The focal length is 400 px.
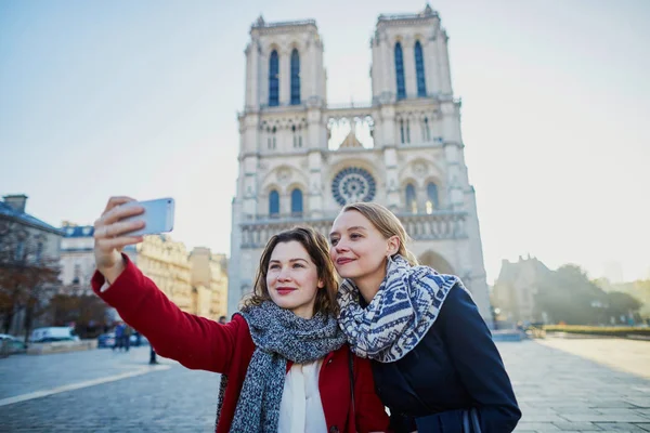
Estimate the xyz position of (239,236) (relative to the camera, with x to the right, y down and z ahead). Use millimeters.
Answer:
(-5597, 1319, 26500)

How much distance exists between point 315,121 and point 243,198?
739 centimetres

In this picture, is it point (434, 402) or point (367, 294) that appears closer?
point (434, 402)

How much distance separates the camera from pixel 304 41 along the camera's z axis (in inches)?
1188

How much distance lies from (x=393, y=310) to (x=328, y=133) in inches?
1137

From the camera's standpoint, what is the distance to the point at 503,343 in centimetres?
2028

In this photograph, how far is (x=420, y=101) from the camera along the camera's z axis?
28.4 metres

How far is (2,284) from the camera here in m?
17.7

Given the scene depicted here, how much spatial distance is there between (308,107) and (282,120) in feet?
6.89

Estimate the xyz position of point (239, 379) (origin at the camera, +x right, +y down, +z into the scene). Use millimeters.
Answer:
(-373, 716, 1768)

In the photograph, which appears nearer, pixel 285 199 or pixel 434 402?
pixel 434 402

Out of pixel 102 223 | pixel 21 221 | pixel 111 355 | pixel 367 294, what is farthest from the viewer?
pixel 21 221

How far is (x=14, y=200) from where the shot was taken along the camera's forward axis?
89.7 ft

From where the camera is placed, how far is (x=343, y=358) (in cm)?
185

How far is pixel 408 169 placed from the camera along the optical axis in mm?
27688

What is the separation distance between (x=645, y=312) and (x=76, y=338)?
57252 millimetres

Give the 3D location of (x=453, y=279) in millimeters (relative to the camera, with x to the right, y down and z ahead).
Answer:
(545, 269, 1709)

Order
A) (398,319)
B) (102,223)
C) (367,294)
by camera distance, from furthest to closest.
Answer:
(367,294)
(398,319)
(102,223)

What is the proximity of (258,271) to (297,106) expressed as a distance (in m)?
28.2

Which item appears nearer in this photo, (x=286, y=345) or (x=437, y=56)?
(x=286, y=345)

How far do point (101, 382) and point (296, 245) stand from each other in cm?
809

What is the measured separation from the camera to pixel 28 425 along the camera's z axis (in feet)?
14.3

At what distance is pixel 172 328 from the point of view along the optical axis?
1452 mm
